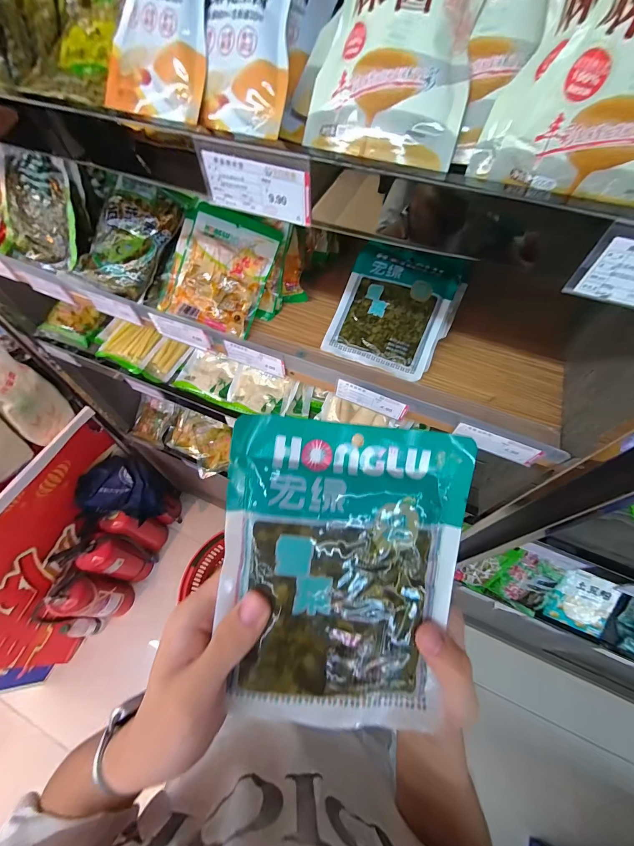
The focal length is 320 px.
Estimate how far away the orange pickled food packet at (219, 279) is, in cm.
47.0
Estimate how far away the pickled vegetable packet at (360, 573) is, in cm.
19.4
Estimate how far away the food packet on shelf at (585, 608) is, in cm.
84.4
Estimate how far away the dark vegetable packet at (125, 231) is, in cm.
50.3
